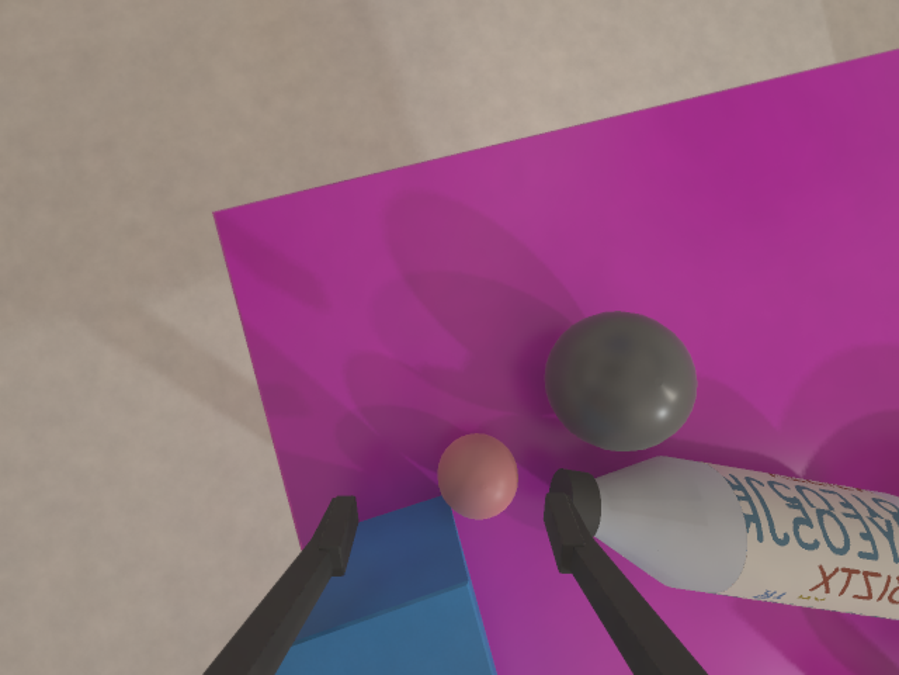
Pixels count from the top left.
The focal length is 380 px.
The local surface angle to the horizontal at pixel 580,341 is 64°.
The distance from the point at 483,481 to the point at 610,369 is 3 in.
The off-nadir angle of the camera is 7°.
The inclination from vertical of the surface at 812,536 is 72°.
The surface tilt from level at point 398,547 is 90°.
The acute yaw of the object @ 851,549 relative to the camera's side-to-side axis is 10°.
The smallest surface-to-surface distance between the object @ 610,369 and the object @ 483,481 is 1 in.
